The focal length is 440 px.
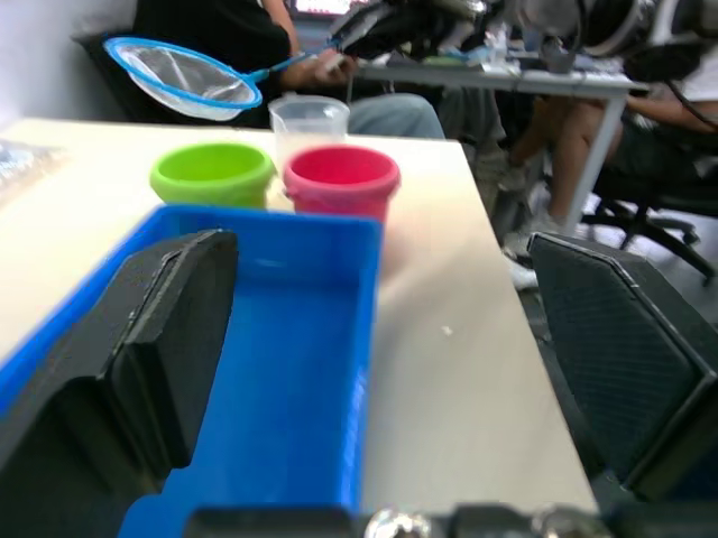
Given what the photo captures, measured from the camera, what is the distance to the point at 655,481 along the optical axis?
0.064 metres

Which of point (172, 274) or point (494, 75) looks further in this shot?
point (494, 75)

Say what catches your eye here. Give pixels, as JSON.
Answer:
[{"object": "clear cup", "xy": [309, 122]}]

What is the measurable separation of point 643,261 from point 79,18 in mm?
1111

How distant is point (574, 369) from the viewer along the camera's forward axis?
82mm

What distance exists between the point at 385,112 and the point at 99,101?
61.3 centimetres

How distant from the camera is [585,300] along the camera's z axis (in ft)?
0.250

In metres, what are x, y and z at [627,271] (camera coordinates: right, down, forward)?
(0.044, 0.000, 0.070)

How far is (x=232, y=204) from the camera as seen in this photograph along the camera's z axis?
0.395m

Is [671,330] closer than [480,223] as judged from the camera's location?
Yes

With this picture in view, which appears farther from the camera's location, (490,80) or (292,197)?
(490,80)

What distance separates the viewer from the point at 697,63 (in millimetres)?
373

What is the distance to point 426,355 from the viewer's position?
34.7cm

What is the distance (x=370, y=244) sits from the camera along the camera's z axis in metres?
0.325

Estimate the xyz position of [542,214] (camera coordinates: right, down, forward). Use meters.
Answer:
(0.683, -0.199, 1.604)

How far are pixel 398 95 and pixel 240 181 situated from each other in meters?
0.746

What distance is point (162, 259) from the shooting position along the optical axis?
71 mm

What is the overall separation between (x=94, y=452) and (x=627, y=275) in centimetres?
8.2
